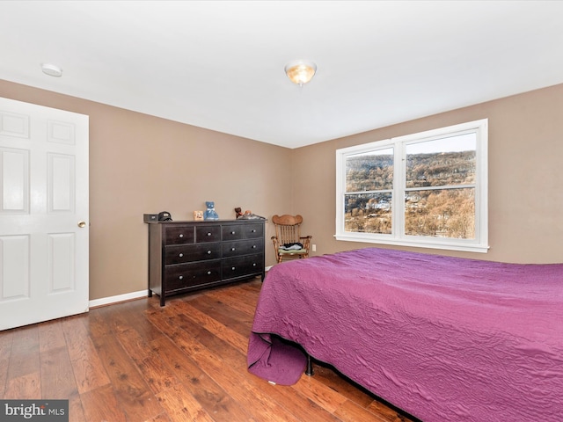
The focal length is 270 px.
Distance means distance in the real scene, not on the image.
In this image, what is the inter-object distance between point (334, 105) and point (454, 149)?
162 centimetres

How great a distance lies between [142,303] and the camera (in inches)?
124

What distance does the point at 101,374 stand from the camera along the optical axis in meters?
1.77

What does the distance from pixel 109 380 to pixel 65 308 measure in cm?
148

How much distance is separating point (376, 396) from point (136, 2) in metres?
2.59

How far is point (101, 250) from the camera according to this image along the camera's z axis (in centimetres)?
309

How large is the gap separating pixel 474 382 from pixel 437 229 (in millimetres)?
2803

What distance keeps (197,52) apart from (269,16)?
2.29ft

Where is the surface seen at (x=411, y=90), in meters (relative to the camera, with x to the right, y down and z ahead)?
(1.34, -1.25, 2.75)

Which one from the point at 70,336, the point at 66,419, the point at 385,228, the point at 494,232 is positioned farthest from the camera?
the point at 385,228

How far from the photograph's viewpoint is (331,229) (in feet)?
15.0

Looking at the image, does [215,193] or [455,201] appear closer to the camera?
[455,201]

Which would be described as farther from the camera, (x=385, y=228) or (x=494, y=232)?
(x=385, y=228)

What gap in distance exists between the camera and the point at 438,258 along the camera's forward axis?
230 cm

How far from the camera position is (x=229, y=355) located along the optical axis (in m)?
2.01

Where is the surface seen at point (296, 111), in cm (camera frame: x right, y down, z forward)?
(19, -125, 332)

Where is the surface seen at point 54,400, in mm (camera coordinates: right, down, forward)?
(-1308, 1090, 1525)

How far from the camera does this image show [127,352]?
2.03 metres

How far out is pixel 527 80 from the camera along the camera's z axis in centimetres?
254

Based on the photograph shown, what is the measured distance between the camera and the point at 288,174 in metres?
5.21

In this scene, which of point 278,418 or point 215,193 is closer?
point 278,418

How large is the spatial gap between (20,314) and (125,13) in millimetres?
2762

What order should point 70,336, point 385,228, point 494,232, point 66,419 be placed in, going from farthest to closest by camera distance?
1. point 385,228
2. point 494,232
3. point 70,336
4. point 66,419
